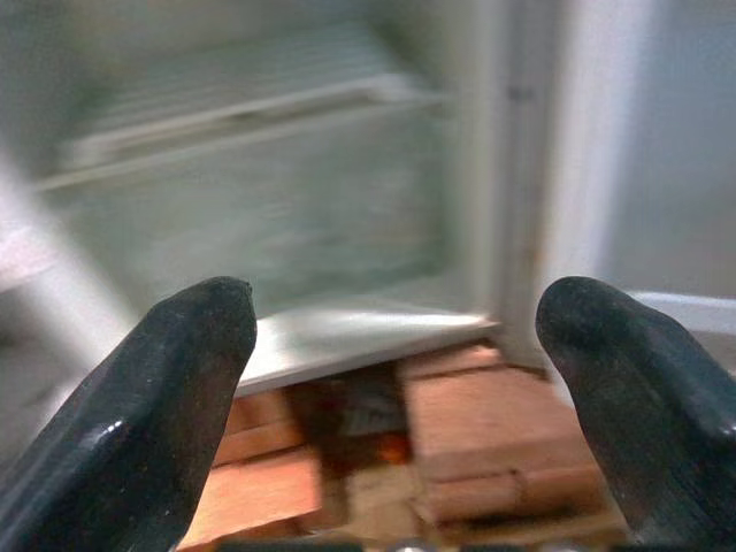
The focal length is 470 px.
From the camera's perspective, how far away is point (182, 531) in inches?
2.82

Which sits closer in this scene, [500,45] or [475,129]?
[500,45]

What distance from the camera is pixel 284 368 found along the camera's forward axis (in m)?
0.523

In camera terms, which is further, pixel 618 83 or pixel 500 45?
pixel 500 45

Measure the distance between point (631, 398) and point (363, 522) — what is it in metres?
0.636

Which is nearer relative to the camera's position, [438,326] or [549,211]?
[549,211]

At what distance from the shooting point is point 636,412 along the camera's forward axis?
0.231ft

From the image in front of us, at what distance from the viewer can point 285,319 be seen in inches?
22.30

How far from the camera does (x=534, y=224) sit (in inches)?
14.58

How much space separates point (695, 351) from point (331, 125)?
400 millimetres

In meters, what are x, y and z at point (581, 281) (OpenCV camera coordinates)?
(0.042, 0.001, 0.092)

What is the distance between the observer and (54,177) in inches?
16.02

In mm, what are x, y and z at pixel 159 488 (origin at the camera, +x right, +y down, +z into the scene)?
(-29, 29, 64)

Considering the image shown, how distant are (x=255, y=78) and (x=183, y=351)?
1.509 feet

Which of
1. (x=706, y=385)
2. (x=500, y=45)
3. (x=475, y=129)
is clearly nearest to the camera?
(x=706, y=385)

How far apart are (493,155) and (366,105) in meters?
0.124

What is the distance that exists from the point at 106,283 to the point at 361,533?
444 mm

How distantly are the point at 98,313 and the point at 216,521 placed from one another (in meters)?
0.304

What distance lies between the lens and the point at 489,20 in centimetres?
33.1

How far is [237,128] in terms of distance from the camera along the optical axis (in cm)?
41.6

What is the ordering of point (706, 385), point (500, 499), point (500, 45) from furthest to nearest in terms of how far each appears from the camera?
point (500, 499)
point (500, 45)
point (706, 385)

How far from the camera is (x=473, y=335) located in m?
0.527

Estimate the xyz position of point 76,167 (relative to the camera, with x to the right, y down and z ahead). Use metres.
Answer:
(-0.255, -0.097, 0.406)
